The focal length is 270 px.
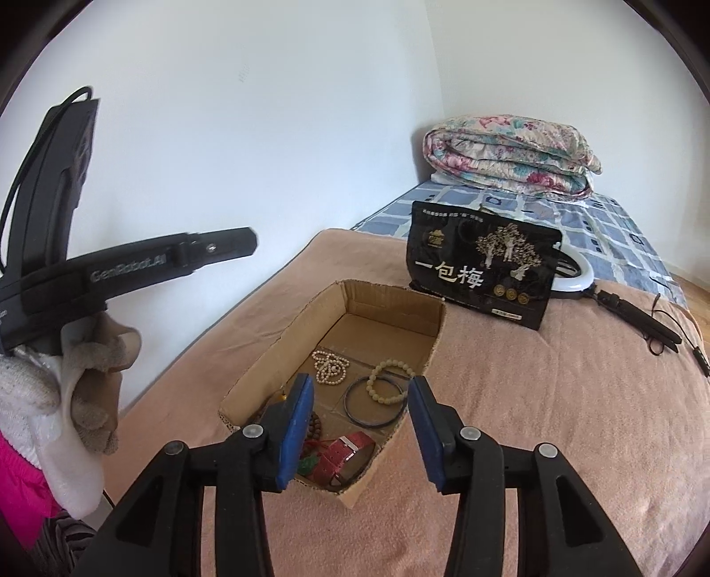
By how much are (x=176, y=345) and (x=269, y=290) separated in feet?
0.708

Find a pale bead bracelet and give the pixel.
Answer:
(385, 382)

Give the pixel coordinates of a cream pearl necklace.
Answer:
[331,366]

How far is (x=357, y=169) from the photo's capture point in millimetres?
731

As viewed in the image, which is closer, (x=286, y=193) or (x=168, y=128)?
(x=168, y=128)

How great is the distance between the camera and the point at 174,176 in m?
0.339

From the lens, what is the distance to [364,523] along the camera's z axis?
7.71 inches

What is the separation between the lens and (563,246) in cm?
49.0

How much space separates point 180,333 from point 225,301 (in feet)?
0.367

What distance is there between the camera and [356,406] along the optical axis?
0.981 feet

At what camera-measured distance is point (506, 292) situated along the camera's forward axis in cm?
34.7

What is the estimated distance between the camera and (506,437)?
0.769ft

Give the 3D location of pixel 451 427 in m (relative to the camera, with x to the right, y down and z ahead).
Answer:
(0.032, 0.040, 0.082)

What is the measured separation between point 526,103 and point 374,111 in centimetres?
94.4

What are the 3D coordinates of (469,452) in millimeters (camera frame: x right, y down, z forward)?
(34, 44, 70)

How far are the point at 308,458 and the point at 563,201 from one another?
1.164 meters

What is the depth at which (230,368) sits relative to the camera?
377 mm

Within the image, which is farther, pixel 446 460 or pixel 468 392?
pixel 468 392

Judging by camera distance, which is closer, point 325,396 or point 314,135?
point 325,396

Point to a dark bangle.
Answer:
(375, 406)
